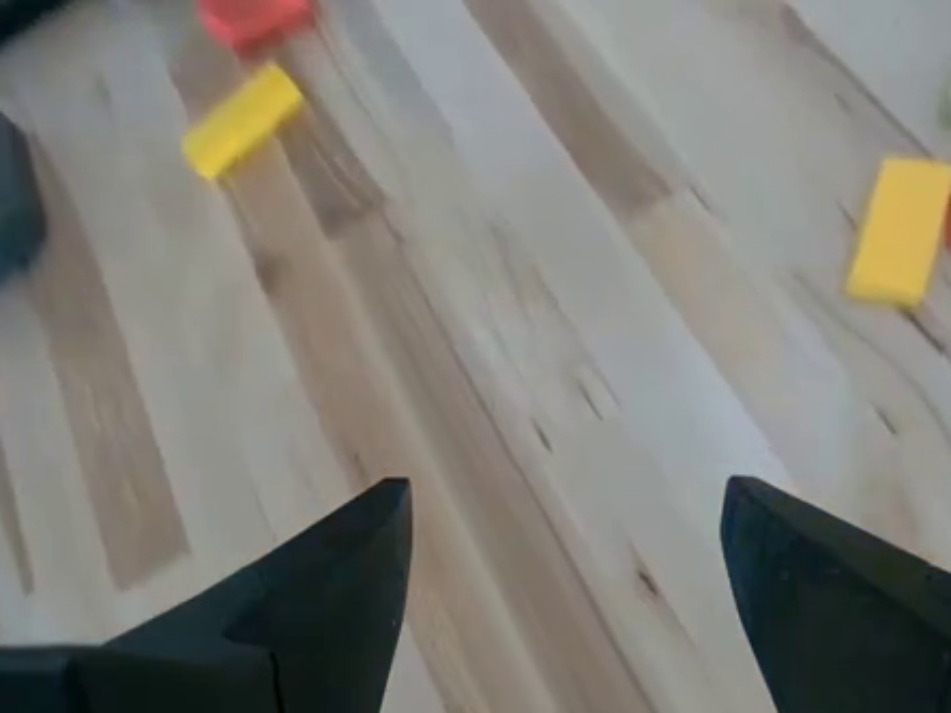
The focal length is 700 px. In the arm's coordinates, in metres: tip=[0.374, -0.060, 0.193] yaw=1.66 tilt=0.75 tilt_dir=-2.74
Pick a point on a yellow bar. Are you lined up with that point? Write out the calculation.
Yellow bar: pixel (909, 205)
Where the gripper would land if it went straight down: (658, 597)
Error right in the image ≈ 0.116 m
Error up in the image ≈ 0.155 m
Image right, in the arm's axes = (cos(yaw), sin(yaw)) = (cos(1.66), sin(1.66)) = (-0.089, 0.996)
Image up, in the arm's axes = (-sin(yaw), cos(yaw)) = (-0.996, -0.089)
Move = error right × image right + error up × image up = 0.116 × (-0.089, 0.996) + 0.155 × (-0.996, -0.089) = (-0.165, 0.102) m
Goal = tip + move = (0.374, -0.060) + (-0.165, 0.102) = (0.209, 0.042) m
Distance to move = √((-0.165)² + 0.102²) = 0.194 m
Lined up (within 0.02 m)? 0.194 ≥ 0.02, so no
